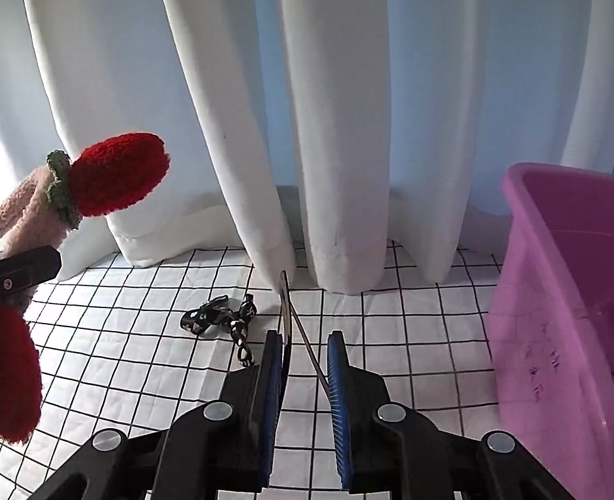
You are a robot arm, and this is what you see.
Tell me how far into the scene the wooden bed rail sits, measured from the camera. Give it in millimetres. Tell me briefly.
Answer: I can't find the wooden bed rail in this picture.
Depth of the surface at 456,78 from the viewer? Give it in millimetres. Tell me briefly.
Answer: Around 259 millimeters.
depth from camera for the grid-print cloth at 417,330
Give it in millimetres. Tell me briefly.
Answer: 374 millimeters.
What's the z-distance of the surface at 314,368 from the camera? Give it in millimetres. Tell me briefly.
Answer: About 348 millimeters.
